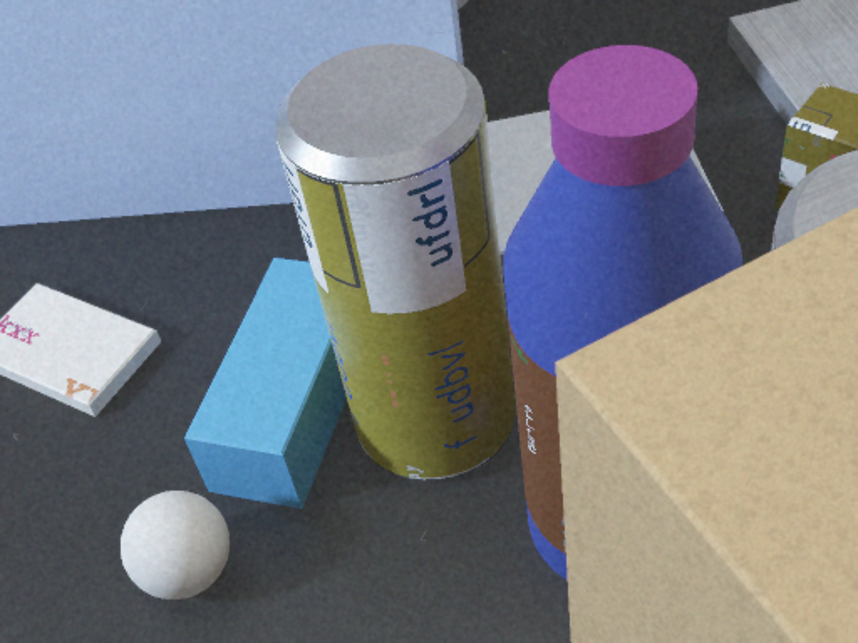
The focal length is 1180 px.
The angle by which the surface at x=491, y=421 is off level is 90°.
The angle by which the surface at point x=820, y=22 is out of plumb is 90°.
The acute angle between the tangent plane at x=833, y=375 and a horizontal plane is 0°.
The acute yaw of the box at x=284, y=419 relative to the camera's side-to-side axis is 74°.
